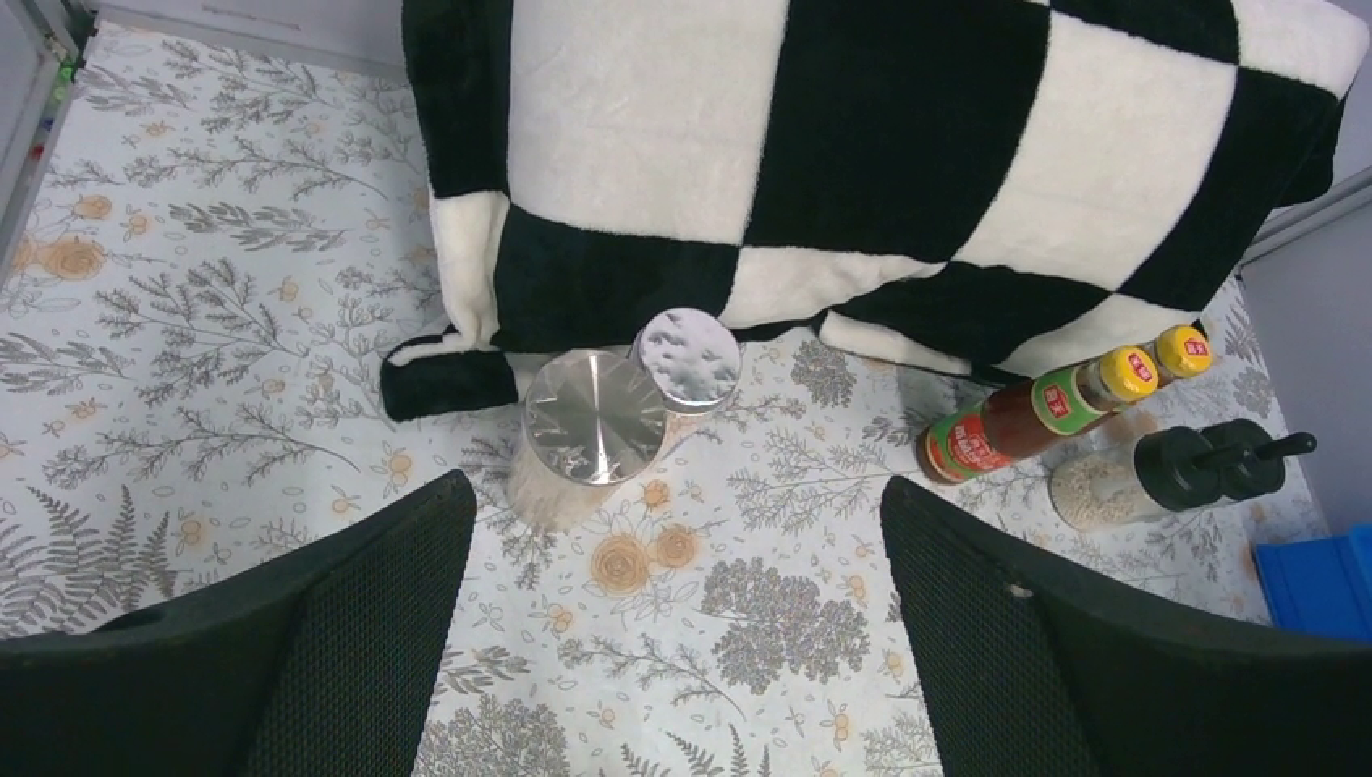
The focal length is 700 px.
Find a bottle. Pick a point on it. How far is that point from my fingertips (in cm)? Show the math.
Where the fingertips would meet: pixel (679, 484), depth ≈ 14.9 cm
Bottle: pixel (1041, 411), depth ≈ 45.5 cm
Forward = object depth - fingertip depth = 45.5 - 14.9 = 30.6 cm
Right of the fingertips ≈ 23.3 cm
Down from the fingertips ≈ -0.8 cm
Distance = √(forward² + right² + down²) = √(30.6² + 23.3² + (-0.8)²) = 38.5 cm
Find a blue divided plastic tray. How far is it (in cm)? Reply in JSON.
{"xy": [1317, 573], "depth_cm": 60.5}
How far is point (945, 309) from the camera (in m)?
0.52
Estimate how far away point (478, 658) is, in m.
0.42
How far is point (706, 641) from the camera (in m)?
0.47
